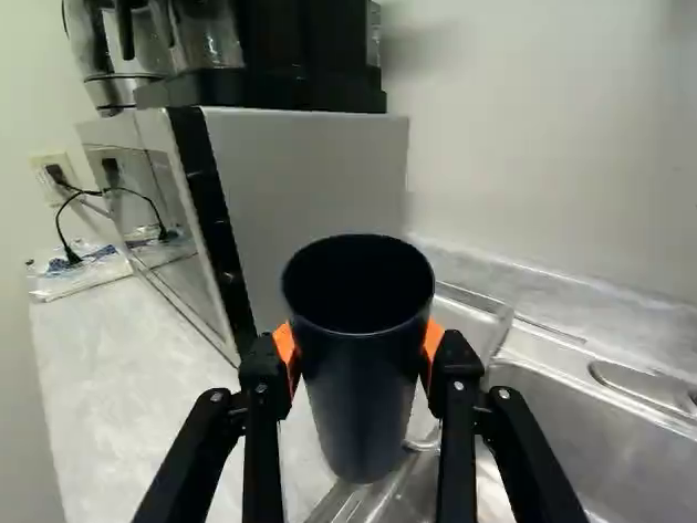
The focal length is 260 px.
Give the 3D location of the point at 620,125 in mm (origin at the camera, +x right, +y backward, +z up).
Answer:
(358, -334, 180)

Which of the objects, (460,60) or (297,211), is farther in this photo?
(460,60)

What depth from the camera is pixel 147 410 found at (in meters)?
0.33

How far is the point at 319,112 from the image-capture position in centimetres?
31.5

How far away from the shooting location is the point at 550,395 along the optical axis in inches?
13.74

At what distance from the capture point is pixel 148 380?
37.1 cm

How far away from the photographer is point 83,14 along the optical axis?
422mm

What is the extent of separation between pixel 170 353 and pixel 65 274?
1.258 feet

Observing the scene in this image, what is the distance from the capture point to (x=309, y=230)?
0.35 meters

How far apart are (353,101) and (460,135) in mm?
209

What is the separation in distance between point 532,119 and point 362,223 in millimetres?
300

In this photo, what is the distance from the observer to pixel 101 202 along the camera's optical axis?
649 millimetres

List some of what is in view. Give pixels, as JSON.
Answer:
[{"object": "cup", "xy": [362, 411]}, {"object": "clear tray", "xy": [469, 317]}]

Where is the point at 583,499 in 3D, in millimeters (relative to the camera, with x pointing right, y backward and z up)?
(341, -339, -345)

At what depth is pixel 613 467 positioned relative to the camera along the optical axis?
31.0cm

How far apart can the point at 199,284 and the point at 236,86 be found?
214 mm

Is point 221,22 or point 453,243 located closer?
point 221,22
